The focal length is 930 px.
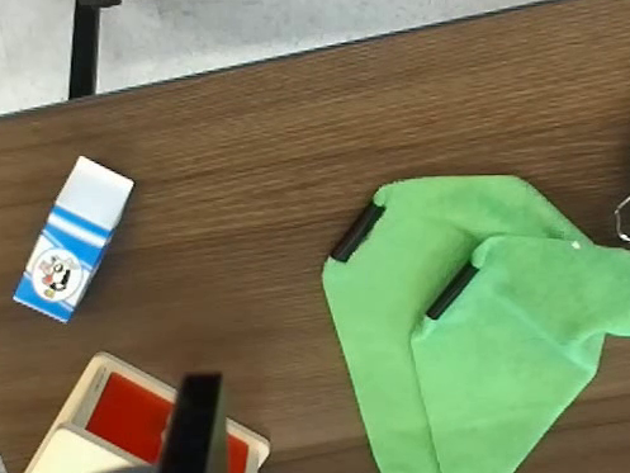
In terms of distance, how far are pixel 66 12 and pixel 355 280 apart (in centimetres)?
83.4

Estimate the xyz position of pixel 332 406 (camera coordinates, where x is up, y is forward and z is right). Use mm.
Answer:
(-128, 690, 13)

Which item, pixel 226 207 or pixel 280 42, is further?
pixel 280 42

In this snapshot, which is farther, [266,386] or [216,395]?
[266,386]

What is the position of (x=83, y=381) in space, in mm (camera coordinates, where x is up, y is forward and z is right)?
(-103, 657, -165)

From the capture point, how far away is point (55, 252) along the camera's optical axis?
2.040 ft

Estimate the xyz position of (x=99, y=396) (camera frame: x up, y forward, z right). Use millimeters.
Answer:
(-111, 640, -149)

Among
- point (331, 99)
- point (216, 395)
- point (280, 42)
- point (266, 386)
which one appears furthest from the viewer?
point (280, 42)

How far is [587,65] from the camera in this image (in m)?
0.590

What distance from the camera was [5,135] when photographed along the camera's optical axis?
0.637m

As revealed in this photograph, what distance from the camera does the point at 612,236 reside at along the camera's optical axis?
0.622 m

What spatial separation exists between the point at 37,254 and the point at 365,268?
0.728 ft

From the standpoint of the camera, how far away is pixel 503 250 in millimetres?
616

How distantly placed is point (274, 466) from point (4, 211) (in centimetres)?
27.4

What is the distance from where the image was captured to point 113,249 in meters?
0.661

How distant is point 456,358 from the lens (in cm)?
65.9

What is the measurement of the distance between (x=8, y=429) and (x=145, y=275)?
0.578 ft

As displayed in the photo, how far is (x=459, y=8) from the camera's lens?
125.1cm

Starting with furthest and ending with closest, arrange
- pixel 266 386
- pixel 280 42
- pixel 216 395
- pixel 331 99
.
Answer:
pixel 280 42, pixel 266 386, pixel 331 99, pixel 216 395

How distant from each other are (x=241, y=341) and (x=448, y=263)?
0.529 ft

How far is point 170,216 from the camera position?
25.57 inches

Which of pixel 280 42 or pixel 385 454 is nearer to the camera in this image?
pixel 385 454

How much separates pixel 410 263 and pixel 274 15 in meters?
0.706
